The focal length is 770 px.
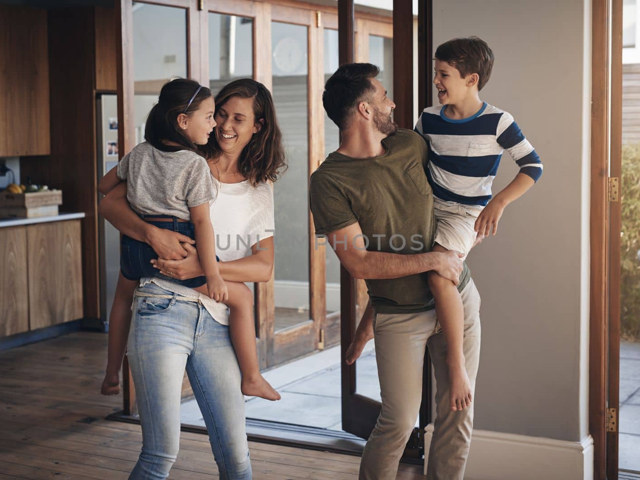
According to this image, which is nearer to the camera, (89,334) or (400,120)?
(400,120)

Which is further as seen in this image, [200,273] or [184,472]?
[184,472]

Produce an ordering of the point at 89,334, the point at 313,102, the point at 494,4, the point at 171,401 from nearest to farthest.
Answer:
the point at 171,401
the point at 494,4
the point at 313,102
the point at 89,334

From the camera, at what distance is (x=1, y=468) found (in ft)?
10.9

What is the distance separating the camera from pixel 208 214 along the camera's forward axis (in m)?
2.12

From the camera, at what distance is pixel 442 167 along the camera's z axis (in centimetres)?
233

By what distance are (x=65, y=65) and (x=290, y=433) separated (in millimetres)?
3773

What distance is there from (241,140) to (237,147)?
0.08ft

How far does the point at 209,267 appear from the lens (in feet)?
6.85

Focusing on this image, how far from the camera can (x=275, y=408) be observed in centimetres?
433

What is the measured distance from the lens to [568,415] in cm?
302

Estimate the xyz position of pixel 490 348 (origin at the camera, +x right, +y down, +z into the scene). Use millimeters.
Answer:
(690, 437, 3121)

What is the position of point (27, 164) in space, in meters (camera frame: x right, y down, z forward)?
(-2.40, -0.62, 6.31)

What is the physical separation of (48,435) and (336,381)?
1.79 metres

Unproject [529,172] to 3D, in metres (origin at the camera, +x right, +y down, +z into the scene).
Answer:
(0.64, -0.20, 2.34)

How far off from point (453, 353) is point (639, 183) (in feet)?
4.33

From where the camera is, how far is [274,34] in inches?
192

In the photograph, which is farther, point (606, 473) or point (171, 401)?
point (606, 473)

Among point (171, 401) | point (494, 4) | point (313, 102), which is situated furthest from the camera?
point (313, 102)

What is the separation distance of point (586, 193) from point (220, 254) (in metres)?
1.52

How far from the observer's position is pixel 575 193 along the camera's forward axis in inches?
116

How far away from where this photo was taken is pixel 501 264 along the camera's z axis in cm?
307

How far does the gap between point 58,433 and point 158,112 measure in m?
2.26
